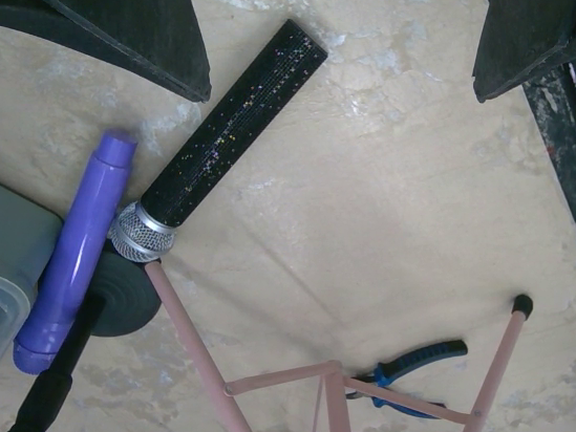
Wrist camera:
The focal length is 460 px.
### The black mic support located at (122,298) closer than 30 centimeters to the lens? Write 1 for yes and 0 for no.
0

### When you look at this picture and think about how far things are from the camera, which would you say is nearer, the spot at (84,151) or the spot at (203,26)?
The spot at (203,26).

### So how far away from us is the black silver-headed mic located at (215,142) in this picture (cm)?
34.6 centimeters.

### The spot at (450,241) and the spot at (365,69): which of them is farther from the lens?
The spot at (450,241).

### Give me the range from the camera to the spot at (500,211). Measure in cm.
42.3 centimeters.

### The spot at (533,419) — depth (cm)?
59.4 centimeters.

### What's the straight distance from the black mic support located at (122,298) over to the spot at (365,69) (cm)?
30.2 centimeters.

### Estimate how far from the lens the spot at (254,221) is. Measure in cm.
42.4 centimeters.

